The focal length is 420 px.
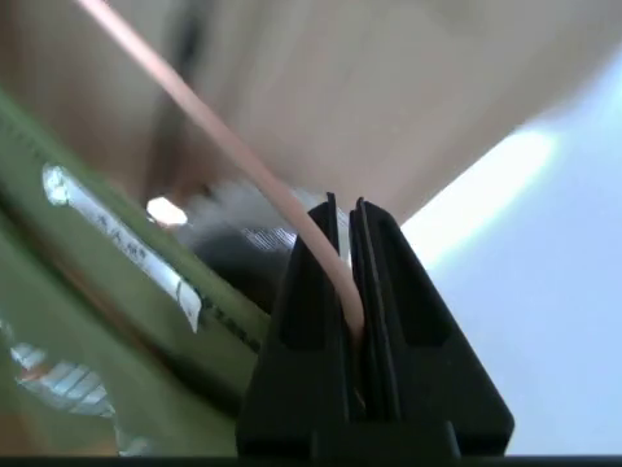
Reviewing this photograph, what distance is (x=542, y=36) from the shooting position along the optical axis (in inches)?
28.89

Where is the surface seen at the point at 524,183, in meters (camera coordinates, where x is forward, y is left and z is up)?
(0.887, -0.452, 0.105)

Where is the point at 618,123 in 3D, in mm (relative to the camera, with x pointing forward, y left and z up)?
(750, -556, 197)

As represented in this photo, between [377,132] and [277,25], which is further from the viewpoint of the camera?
[377,132]

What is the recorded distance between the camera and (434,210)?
1069mm

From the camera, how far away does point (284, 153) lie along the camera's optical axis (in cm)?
96.4

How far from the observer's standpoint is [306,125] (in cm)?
88.4

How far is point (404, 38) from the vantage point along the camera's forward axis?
0.717 m

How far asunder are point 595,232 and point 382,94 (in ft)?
1.574

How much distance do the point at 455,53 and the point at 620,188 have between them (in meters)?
0.384

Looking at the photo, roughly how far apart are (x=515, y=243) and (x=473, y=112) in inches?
11.53

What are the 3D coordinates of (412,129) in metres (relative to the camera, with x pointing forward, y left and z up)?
(0.921, -0.223, 0.227)

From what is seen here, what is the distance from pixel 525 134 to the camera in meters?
0.882

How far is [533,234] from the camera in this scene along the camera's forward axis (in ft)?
2.861

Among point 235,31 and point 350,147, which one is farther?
point 350,147

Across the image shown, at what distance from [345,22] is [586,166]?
526 millimetres

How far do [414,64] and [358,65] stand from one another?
0.104 m

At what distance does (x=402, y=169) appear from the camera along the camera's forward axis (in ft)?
3.453

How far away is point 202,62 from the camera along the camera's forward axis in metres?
0.713

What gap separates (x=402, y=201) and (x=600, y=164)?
498 millimetres
